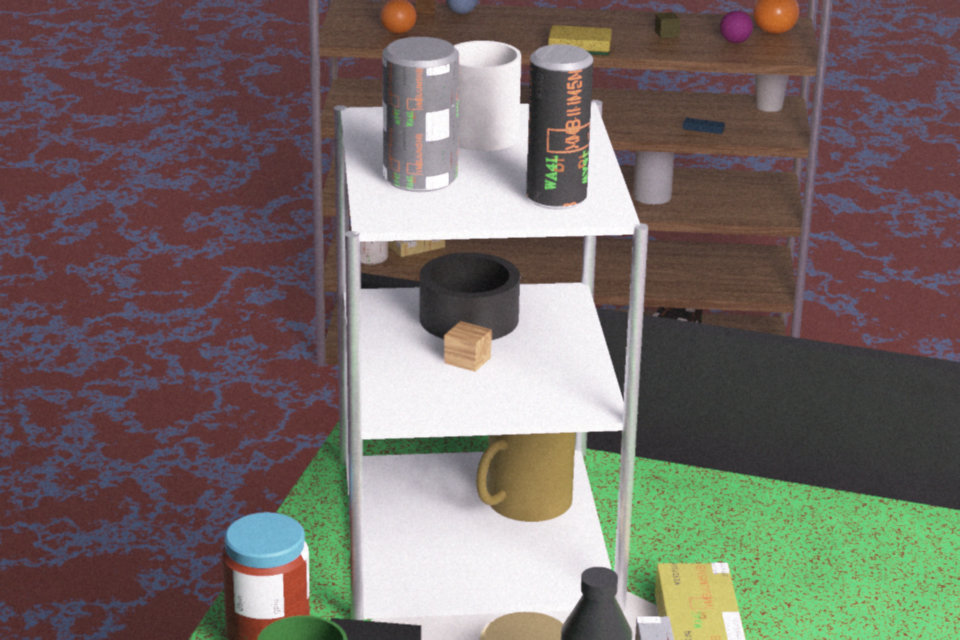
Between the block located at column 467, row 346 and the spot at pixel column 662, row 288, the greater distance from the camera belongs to the spot at pixel column 662, row 288.
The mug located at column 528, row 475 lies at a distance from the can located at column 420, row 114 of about 1.4 ft.
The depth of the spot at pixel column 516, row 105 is 6.5 ft.
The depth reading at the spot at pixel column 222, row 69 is 17.3 ft.
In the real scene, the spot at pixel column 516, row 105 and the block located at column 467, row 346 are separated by 0.7 ft, point to point.
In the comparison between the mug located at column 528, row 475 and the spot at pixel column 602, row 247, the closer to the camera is the mug located at column 528, row 475.
